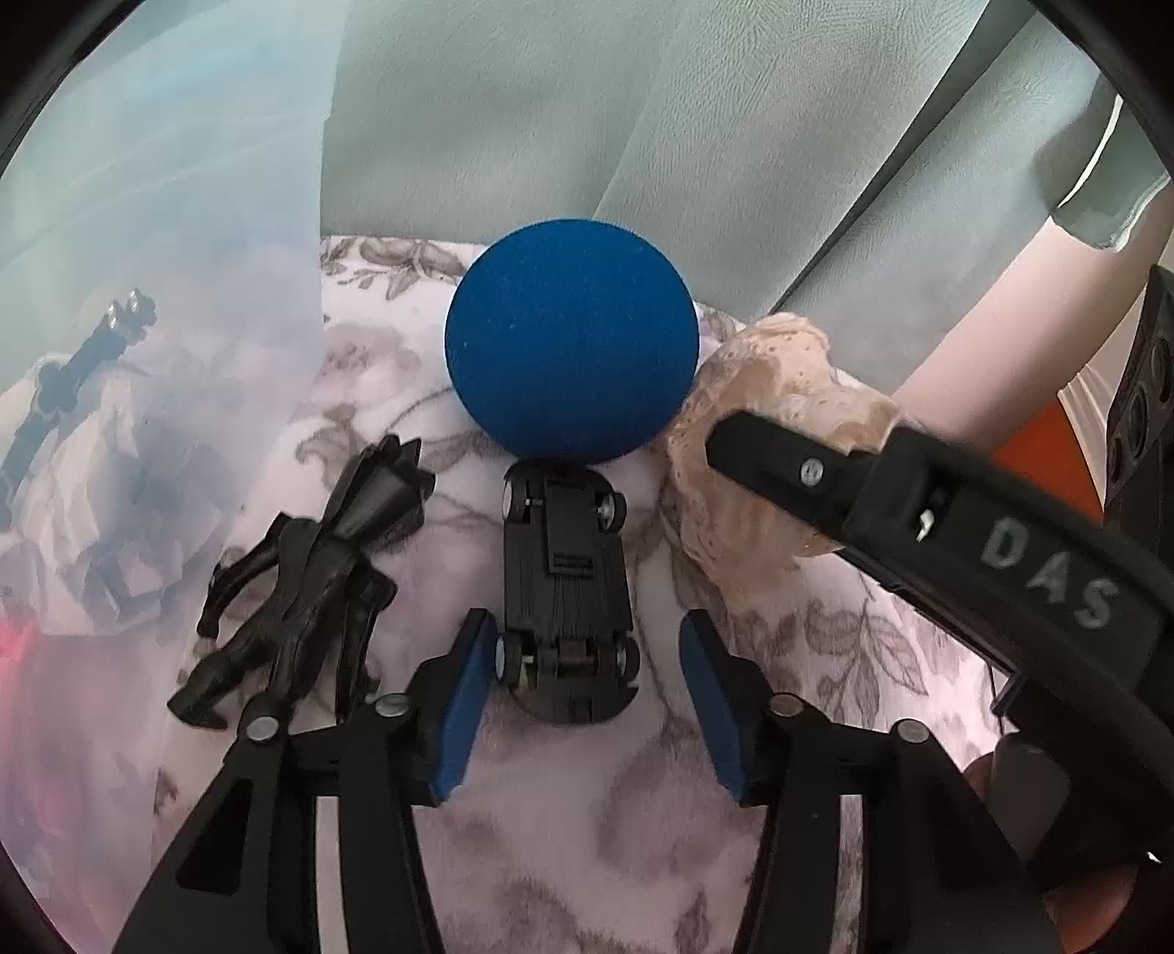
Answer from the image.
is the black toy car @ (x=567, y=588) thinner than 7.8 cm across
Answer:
yes
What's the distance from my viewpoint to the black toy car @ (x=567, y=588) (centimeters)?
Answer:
approximately 12.7 cm
